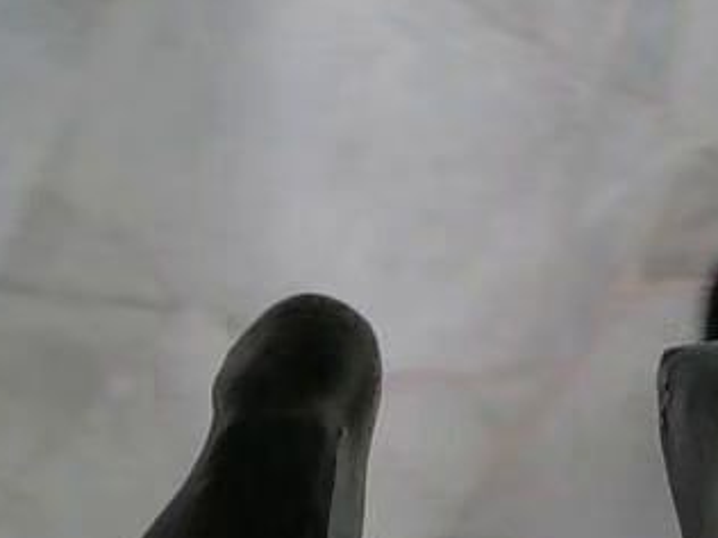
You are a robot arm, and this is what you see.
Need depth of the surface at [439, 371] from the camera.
~62 cm
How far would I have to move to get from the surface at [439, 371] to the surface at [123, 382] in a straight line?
~23 cm
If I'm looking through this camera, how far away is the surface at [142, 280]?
~67 cm
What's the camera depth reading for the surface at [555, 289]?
~60 cm
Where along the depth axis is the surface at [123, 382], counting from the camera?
~68 cm
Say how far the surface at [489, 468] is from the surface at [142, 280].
~28 cm
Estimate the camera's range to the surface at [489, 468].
~62 cm
